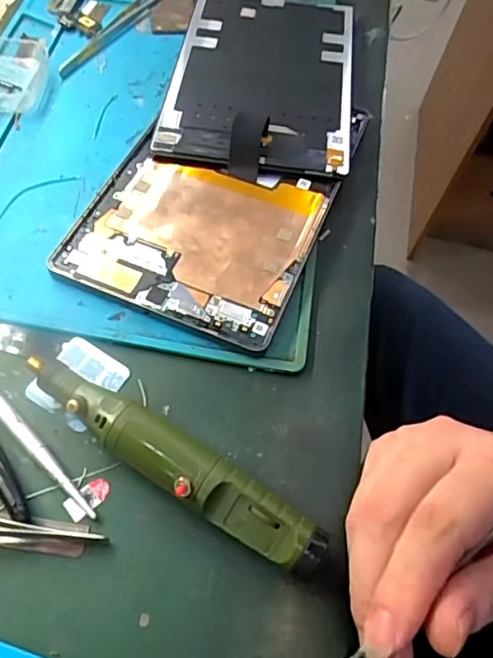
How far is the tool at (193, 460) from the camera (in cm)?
24.3
